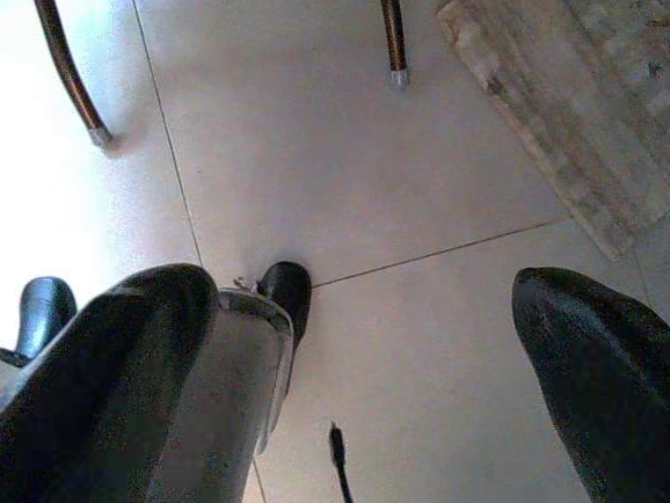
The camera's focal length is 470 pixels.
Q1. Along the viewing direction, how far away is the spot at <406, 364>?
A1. 63.3cm

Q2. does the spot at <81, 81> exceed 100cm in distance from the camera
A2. no

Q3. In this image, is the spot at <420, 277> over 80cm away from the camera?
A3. no

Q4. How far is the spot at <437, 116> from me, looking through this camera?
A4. 62.0cm

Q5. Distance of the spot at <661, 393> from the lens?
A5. 6.0cm

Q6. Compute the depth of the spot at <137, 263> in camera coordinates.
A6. 61.4cm

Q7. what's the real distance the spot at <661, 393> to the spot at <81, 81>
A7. 64.4cm

